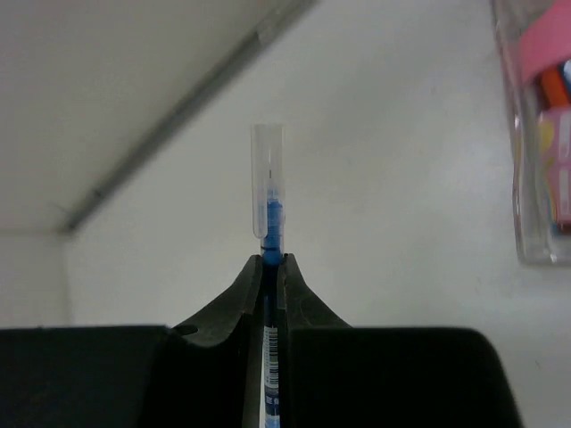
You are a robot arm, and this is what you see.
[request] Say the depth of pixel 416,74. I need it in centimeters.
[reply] 28.1
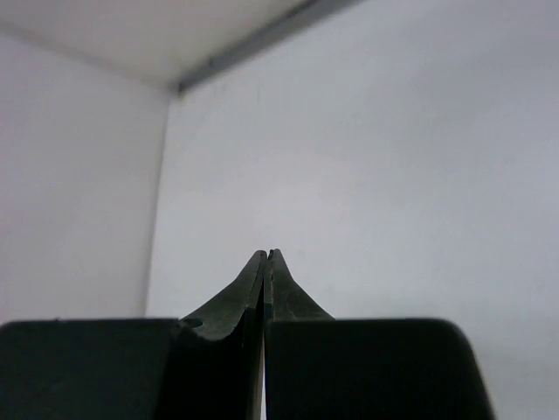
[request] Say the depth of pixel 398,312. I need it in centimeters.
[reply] 29.2
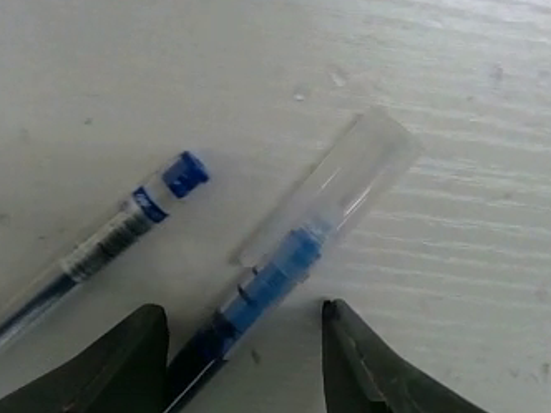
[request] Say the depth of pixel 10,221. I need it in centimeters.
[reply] 14.6
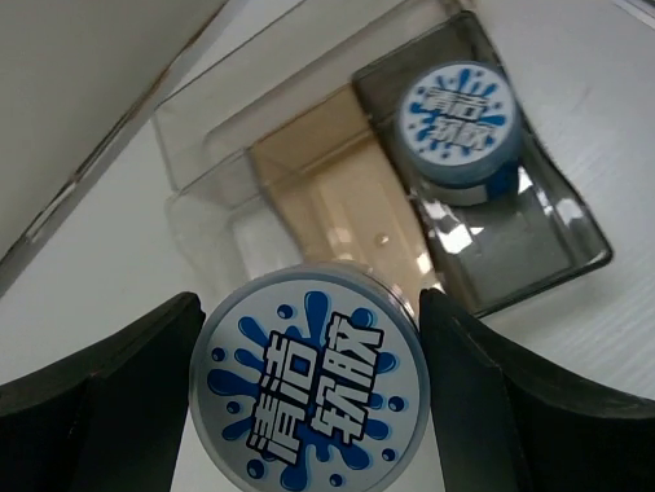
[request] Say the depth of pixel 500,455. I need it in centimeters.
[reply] 7.9
